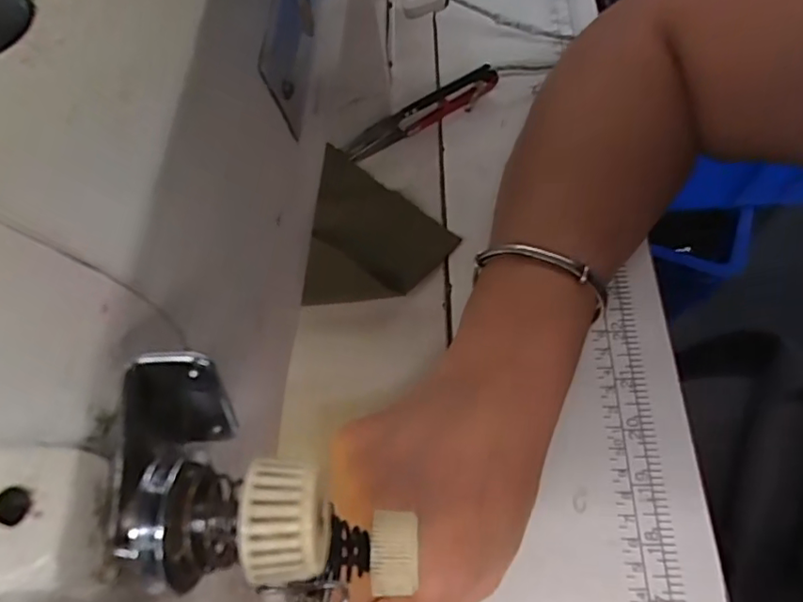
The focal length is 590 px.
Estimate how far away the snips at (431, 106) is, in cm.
36.1
